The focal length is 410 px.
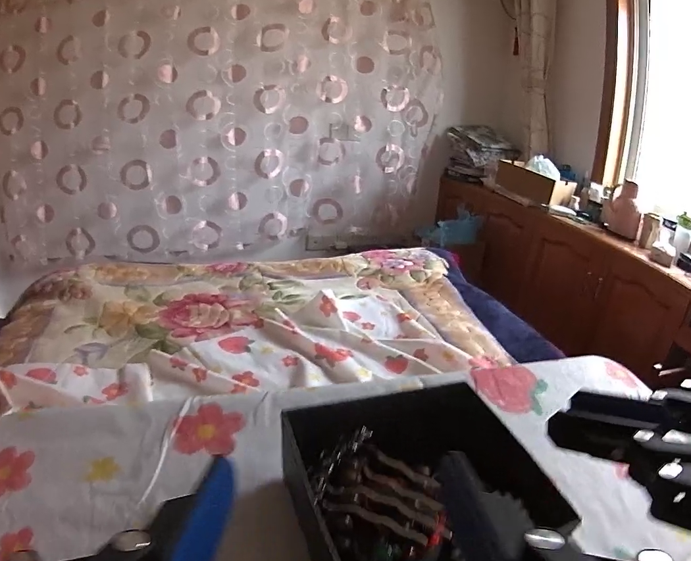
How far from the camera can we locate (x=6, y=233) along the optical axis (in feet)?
4.887

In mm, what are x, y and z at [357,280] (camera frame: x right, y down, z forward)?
(38, 0, 1258)

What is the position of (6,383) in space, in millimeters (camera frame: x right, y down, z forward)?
(-615, 149, 525)

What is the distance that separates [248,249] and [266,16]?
1.198 m

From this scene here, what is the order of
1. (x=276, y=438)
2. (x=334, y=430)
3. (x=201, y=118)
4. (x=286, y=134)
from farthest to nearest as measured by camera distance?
(x=286, y=134) > (x=201, y=118) > (x=276, y=438) > (x=334, y=430)

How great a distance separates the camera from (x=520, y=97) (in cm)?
197.1

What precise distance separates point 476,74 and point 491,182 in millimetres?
717

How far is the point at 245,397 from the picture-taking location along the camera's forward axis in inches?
12.15

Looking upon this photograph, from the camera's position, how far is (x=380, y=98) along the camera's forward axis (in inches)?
75.76

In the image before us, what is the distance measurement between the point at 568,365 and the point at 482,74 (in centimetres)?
217.3

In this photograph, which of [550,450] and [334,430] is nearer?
[334,430]

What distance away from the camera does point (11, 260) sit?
1.540 metres

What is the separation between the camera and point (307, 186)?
2011mm

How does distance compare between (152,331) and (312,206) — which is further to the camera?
(312,206)

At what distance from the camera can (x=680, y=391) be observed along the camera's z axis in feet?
0.490

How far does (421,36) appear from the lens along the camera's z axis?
6.082 feet

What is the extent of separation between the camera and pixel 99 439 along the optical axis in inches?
9.69

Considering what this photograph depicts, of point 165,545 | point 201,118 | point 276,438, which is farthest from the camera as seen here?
point 201,118

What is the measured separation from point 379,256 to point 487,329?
48.8 centimetres

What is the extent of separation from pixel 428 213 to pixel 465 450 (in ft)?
7.007

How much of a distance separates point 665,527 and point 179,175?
78.70 inches

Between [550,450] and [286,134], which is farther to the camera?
[286,134]

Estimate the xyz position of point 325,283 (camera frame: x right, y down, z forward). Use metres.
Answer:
(-0.059, 0.009, 1.200)
